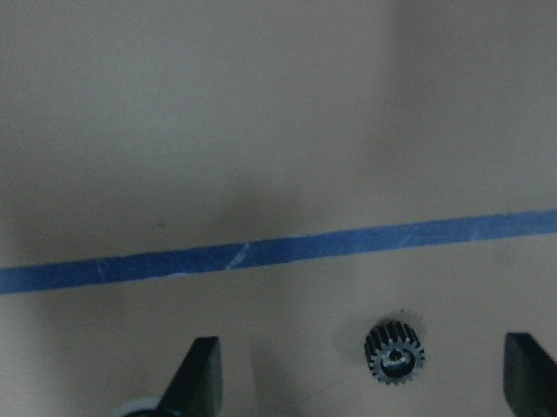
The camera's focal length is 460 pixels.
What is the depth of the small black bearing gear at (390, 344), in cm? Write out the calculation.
Actual size ~ 2.4 cm
Endpoints: (382, 324), (405, 381)
Apparent size = sqrt((405 - 382)**2 + (381 - 324)**2) = 61 px
Depth = focal length * actual size / apparent size = 460 * 2.4 / 61 = 18.1 cm
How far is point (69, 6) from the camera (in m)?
0.139
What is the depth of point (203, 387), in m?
0.126
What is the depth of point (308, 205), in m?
0.164
